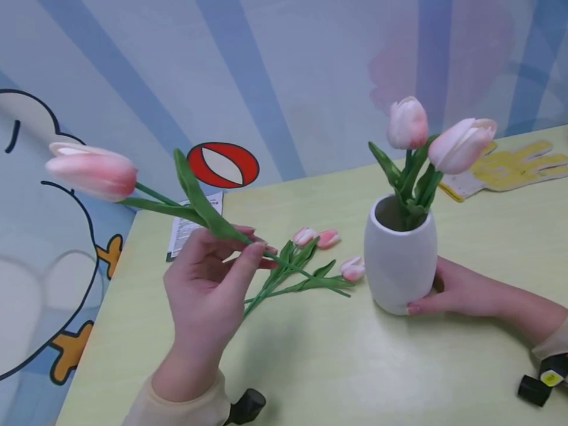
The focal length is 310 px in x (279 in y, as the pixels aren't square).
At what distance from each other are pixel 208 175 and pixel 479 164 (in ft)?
1.782

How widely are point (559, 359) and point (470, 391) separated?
0.109 meters

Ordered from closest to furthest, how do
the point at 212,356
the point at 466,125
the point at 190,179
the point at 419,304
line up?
the point at 466,125 → the point at 190,179 → the point at 212,356 → the point at 419,304

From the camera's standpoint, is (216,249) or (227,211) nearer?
(216,249)

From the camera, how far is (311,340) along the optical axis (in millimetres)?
447

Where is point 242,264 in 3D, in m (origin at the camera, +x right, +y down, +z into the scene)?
(-0.036, 0.051, 0.279)

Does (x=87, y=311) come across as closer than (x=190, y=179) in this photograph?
No

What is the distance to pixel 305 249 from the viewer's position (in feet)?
1.732

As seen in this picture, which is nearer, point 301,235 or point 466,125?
point 466,125

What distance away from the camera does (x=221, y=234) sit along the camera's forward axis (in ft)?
0.863

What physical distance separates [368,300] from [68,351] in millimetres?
493

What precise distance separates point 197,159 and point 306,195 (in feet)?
0.751

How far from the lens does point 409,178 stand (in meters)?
0.268

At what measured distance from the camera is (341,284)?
0.490m

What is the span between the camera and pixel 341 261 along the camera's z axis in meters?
0.515

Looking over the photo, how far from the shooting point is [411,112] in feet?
0.736

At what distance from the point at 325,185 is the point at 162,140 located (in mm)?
324

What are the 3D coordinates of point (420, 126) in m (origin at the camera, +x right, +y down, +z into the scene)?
(0.107, -0.075, 0.229)

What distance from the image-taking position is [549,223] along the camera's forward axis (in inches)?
17.23

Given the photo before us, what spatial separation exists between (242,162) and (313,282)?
308mm

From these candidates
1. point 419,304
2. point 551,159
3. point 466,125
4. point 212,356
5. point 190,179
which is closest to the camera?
point 466,125

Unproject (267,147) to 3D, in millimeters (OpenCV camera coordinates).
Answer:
(-31, -141, 604)

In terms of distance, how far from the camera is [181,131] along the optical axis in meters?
0.580
